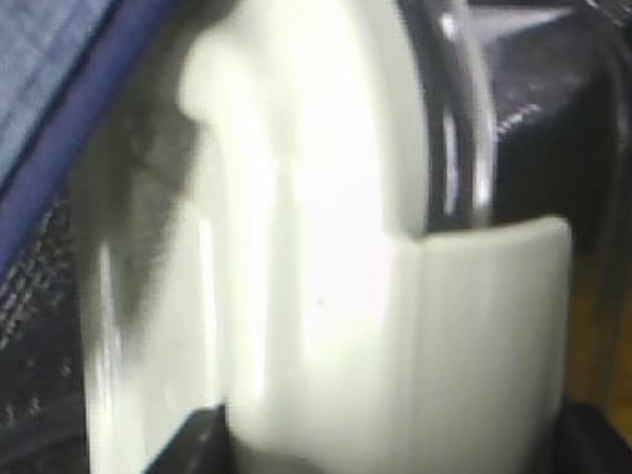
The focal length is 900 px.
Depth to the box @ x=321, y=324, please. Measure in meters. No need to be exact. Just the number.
0.10
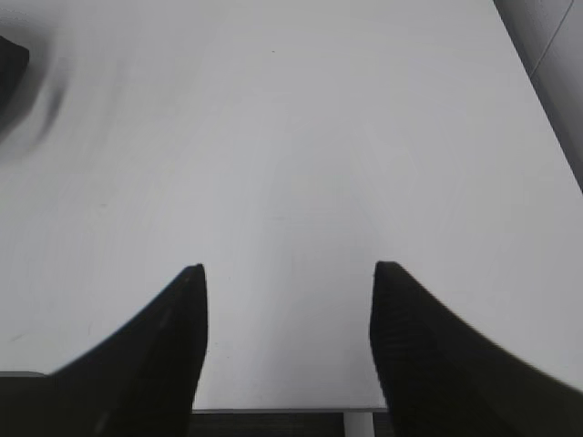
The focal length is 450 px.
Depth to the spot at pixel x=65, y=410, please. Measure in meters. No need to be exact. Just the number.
0.06
